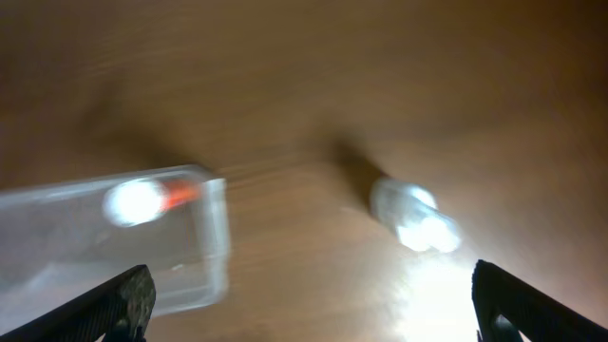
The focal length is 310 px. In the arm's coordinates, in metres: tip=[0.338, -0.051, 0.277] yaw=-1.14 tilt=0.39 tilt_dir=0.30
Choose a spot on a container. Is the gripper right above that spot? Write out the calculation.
Container: pixel (68, 247)
Spot straight below the gripper: (289, 189)
Error right in the picture ≈ -0.270 m
Error up in the picture ≈ -0.072 m
Picture right, in the arm's axes = (cos(yaw), sin(yaw)) = (cos(-1.14), sin(-1.14)) = (0.418, -0.909)
Picture up, in the arm's axes = (-sin(yaw), cos(yaw)) = (0.909, 0.418)
Move = error right · picture right + error up · picture up = -0.270 · (0.418, -0.909) + (-0.072) · (0.909, 0.418) = (-0.178, 0.215) m
Target = tip + move = (0.338, -0.051) + (-0.178, 0.215) = (0.160, 0.164) m
Length of the move = √((-0.178)² + 0.215²) = 0.279 m
Lined up (within 0.02 m)? 0.279 ≥ 0.02, so no
